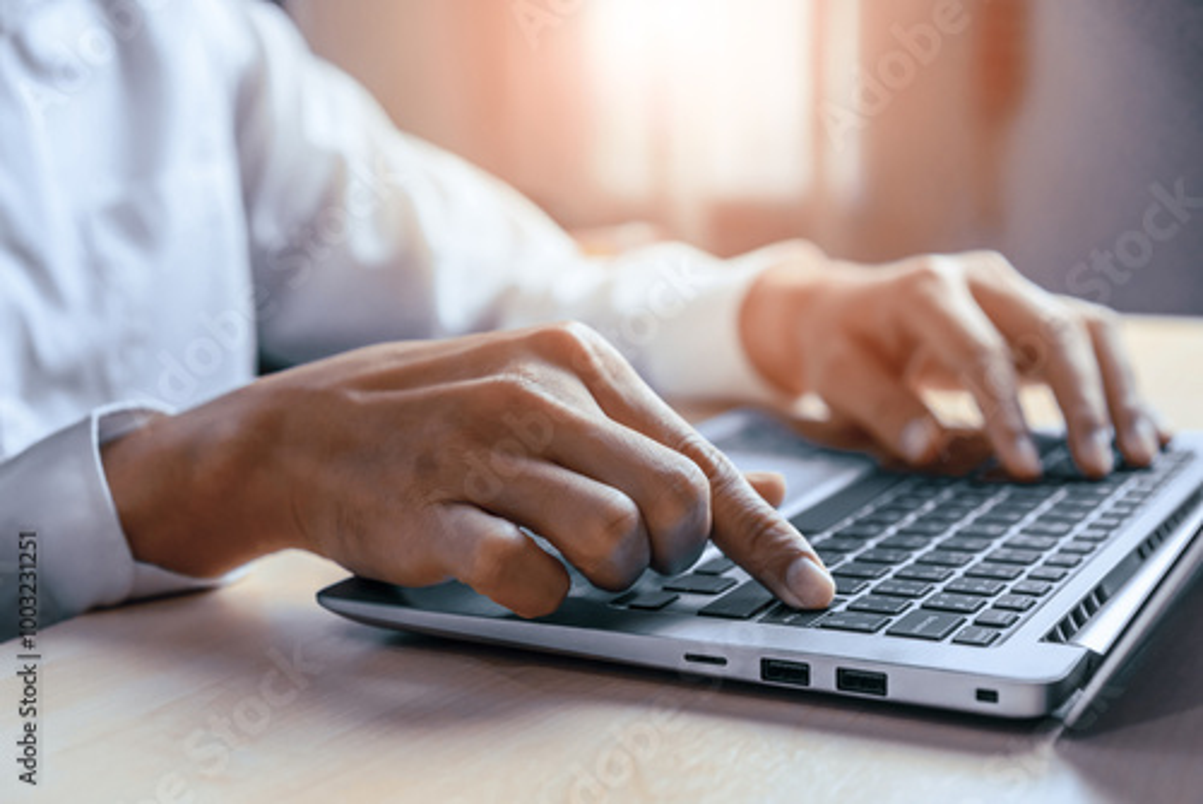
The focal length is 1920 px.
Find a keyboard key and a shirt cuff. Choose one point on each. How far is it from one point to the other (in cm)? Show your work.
Keyboard key: at (852, 622), depth ≈ 55.7 cm
Shirt cuff: at (706, 330), depth ≈ 105.1 cm
Gap in the image plane ≈ 10.4 cm
Depth gap = 105.1 − 55.7 = 49.4 cm
Distance = √(gap in the image plane² + depth gap²) = √(10.4² + 49.4²) = 50.5 cm
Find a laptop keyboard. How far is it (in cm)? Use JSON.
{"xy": [937, 554], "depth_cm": 62.9}
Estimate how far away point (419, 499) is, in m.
0.608
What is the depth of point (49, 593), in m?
0.659
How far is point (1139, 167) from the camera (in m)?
0.873
